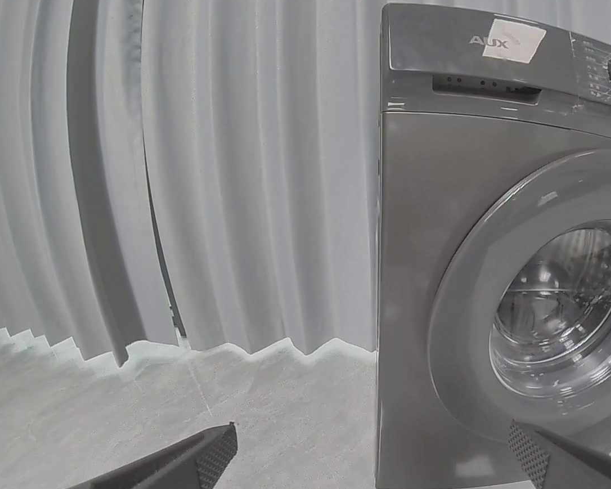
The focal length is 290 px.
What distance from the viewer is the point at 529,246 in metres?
0.286

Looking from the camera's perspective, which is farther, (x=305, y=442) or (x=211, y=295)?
(x=211, y=295)

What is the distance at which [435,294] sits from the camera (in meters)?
0.331

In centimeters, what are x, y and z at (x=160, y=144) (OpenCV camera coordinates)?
(-45.5, -31.4, 87.7)

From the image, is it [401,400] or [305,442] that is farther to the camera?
[305,442]

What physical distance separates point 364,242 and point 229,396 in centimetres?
64.7

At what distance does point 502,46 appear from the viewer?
230 mm

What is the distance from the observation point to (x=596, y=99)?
0.683 ft

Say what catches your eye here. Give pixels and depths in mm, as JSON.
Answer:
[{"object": "machine", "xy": [458, 301], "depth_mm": 303}]

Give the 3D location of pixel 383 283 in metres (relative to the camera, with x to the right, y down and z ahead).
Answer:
(0.094, 0.048, 0.345)

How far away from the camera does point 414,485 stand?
460 mm

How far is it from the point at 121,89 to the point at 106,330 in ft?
2.533

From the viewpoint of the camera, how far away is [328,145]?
831 mm

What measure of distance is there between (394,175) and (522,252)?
0.183 meters

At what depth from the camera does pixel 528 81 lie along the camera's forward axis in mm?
228

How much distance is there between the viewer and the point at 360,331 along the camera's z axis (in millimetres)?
975

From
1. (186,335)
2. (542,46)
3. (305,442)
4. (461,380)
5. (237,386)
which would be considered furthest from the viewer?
(186,335)

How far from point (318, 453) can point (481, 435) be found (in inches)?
16.36
